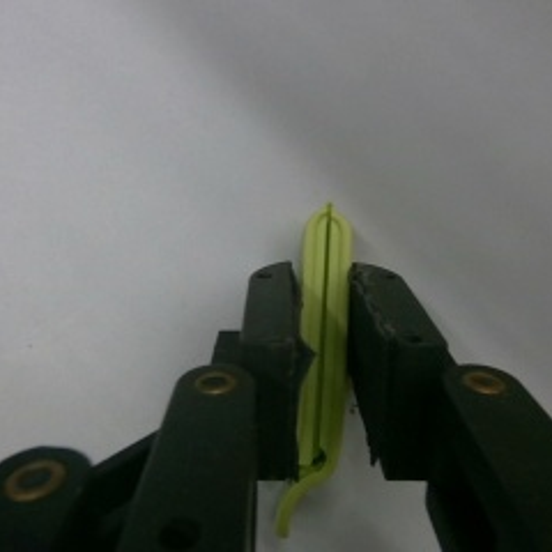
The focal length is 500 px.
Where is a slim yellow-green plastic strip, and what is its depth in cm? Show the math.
Location: (325, 320)
Endpoints: (309, 489), (335, 209)
Size in pixels = sqrt((335 - 309)^2 + (489 - 209)^2) = 281 px
Actual size ≈ 5.6 cm
Distance = focal length * actual size / size in pixels = 500 * 5.6 / 281 = 10.0 cm
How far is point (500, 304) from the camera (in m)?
0.119
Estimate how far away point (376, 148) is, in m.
0.124
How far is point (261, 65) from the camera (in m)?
0.127
